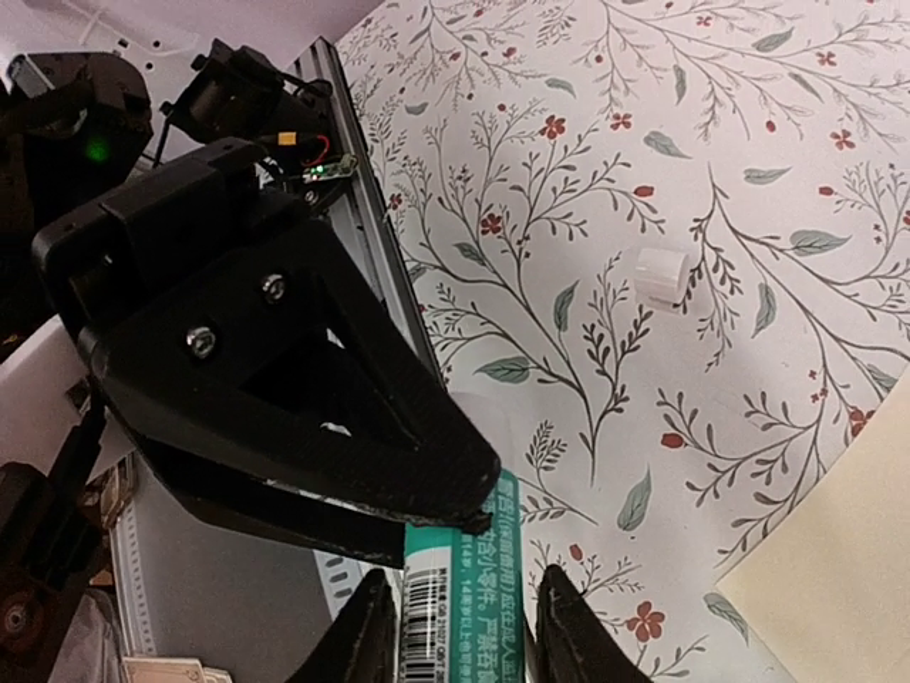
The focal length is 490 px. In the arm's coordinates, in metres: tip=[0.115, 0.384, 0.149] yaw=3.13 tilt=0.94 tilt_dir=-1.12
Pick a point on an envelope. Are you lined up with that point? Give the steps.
Envelope: pixel (819, 591)
Going straight down, the gripper lands at: (463, 587)
Gap right in the picture: about 0.090 m
Gap up in the picture: about -0.035 m
Picture right, in the arm's axes = (cos(yaw), sin(yaw)) = (cos(3.13), sin(3.13)) = (-1.000, 0.012)
Picture up, in the arm's axes = (-sin(yaw), cos(yaw)) = (-0.012, -1.000)
Move = gap right * picture right + gap up * picture up = 0.090 * (-1.000, 0.012) + (-0.035) * (-0.012, -1.000) = (-0.090, 0.036) m
Goal = tip + move = (0.115, 0.384) + (-0.090, 0.036) = (0.025, 0.420) m
Length of the move = sqrt((-0.090)^2 + 0.036^2) = 0.097 m
Lined up (within 0.02 m)? 0.097 >= 0.02, so no
